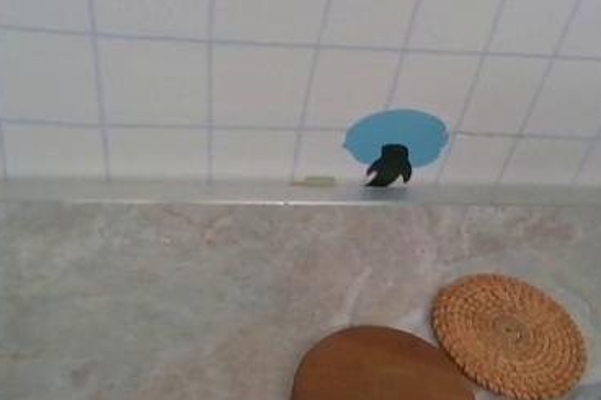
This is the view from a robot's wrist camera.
**Swinging the camera left or right: which one points it more at the woven rattan round @ (510, 337)?**
right

**If the frame stays fixed, which way must the picture move to put the woven rattan round @ (510, 337) in the centre, right or left?**
left

